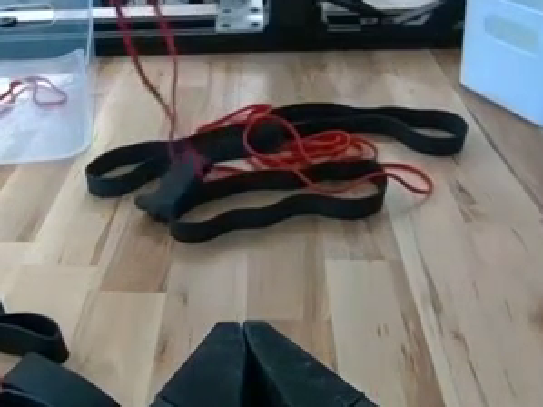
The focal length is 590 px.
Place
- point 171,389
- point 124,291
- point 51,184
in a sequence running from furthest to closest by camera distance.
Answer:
point 51,184, point 124,291, point 171,389

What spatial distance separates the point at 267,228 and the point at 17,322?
6.35 inches

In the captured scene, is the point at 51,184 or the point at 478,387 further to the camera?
the point at 51,184

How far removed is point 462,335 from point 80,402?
184 mm

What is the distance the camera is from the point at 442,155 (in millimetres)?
447

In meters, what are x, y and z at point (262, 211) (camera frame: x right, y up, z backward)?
(-0.007, -0.006, -0.367)

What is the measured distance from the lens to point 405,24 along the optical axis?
2.076ft

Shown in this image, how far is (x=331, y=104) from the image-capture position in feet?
1.625

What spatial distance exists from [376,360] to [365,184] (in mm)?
157

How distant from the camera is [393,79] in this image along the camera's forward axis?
570 mm

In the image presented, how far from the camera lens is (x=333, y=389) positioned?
0.077m

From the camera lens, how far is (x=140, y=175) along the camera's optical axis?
40.2 centimetres

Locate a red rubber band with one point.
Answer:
(173, 77)

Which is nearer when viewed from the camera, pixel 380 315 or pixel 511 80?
pixel 380 315

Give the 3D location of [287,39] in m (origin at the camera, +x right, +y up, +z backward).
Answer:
(0.014, 0.168, -0.627)

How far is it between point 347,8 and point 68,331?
0.490 m

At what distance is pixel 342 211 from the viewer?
1.236ft

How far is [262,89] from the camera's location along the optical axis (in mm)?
552
